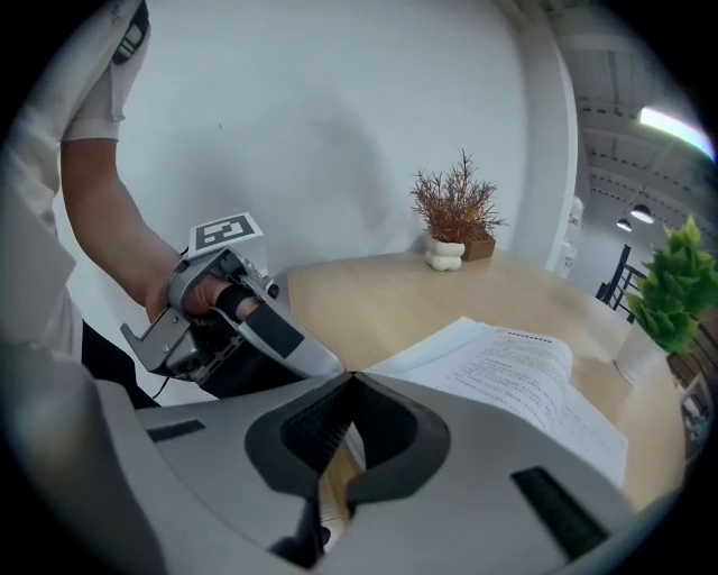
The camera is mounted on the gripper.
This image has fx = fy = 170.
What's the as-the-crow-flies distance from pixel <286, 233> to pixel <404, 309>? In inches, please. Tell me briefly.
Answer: The 3D distance between pixel <286, 233> and pixel <404, 309> comes to 14.1 inches.
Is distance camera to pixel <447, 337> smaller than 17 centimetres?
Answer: no
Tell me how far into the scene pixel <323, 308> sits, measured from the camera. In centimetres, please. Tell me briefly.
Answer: Measured from the camera, pixel <323, 308> is 29.8 centimetres away.
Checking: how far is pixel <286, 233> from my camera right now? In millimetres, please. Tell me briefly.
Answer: From where the picture was taken, pixel <286, 233> is about 425 millimetres away.
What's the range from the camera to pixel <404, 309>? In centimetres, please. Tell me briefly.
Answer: Along the camera's viewing axis, pixel <404, 309> is 29.2 centimetres out.
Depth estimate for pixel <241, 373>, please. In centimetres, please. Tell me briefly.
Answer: Pixel <241, 373> lies at roughly 12.2 centimetres from the camera.
